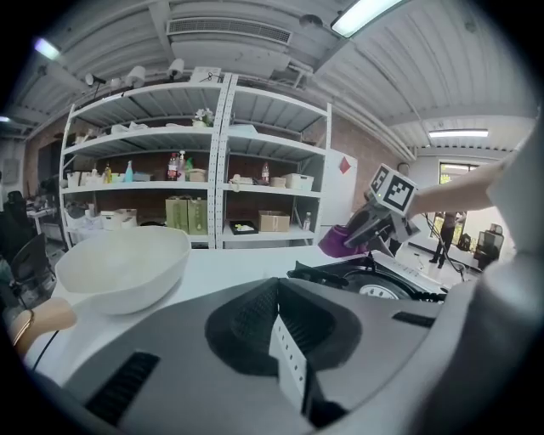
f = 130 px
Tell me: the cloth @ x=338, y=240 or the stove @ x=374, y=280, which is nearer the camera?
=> The stove
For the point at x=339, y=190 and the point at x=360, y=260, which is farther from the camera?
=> The point at x=339, y=190
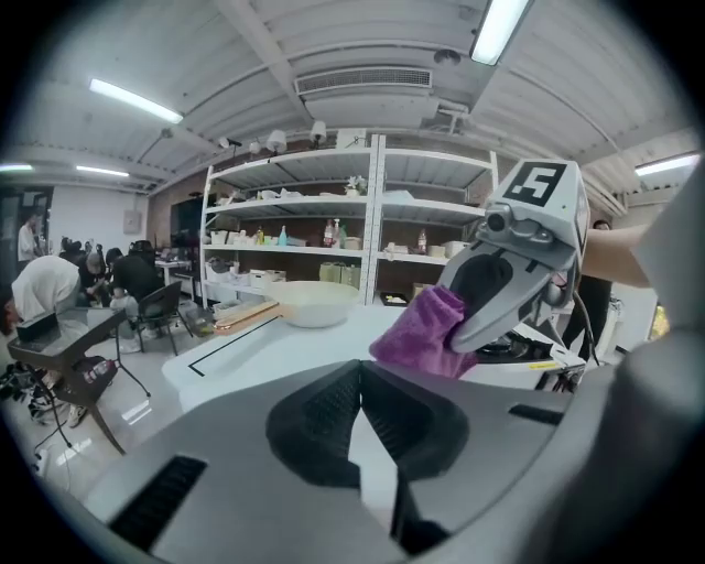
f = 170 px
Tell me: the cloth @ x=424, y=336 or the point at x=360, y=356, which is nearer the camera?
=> The cloth @ x=424, y=336
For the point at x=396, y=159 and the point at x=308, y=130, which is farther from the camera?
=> The point at x=308, y=130
